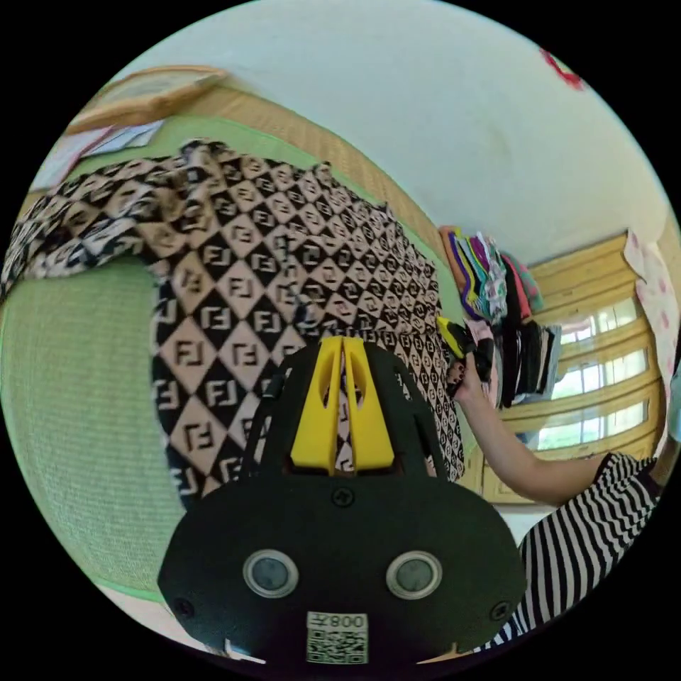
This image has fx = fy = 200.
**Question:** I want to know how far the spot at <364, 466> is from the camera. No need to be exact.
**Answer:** 6 cm

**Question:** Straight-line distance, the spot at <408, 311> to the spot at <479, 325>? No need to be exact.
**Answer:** 63 cm

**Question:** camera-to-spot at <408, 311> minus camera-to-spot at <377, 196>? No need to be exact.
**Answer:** -8 cm

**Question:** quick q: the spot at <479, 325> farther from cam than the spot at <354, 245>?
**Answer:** Yep

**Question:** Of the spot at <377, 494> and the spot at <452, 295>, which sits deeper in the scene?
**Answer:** The spot at <452, 295>

